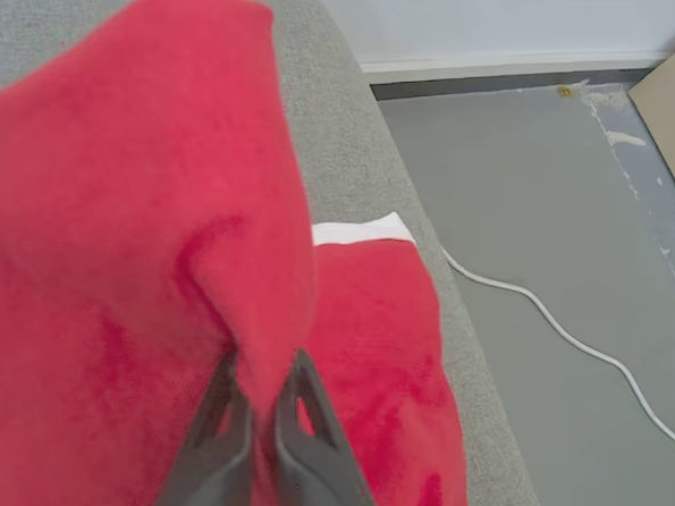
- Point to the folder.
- I don't see any folder in this image.
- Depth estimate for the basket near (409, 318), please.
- No basket in view, so I can't say.
- Give a pixel on a grey floor, and its distance along the optical axis in millimetres.
- (579, 273), 800 mm
